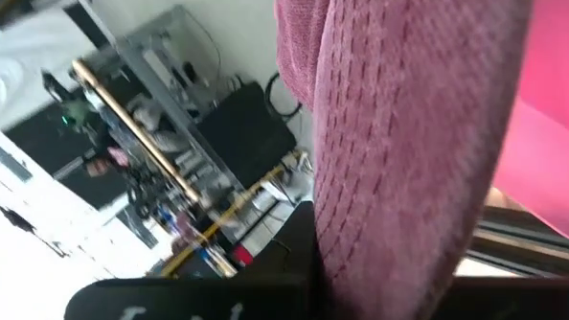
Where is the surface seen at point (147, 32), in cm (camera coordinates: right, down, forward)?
(-96.5, -90.5, 222.2)

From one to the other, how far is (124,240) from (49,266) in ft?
2.351

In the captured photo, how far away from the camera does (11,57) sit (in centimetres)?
338.5

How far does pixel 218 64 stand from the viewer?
2415mm

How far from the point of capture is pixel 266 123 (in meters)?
2.244

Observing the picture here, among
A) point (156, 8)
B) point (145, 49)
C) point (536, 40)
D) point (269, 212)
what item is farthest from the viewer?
point (269, 212)

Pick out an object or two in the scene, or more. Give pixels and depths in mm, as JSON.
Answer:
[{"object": "cloth", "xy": [405, 132], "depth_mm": 54}]

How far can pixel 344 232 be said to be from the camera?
67 mm

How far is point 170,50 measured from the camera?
8.757ft

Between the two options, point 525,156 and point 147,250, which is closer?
point 525,156

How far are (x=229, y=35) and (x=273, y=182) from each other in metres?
1.480

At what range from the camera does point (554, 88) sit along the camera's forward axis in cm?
19.5

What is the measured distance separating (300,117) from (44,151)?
2806mm

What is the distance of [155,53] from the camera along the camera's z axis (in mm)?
2338

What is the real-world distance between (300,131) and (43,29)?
3310 mm

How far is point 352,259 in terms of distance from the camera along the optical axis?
6.3 centimetres

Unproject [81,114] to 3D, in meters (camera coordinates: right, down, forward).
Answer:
(-1.337, -0.300, 2.075)

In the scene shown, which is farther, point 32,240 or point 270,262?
point 32,240
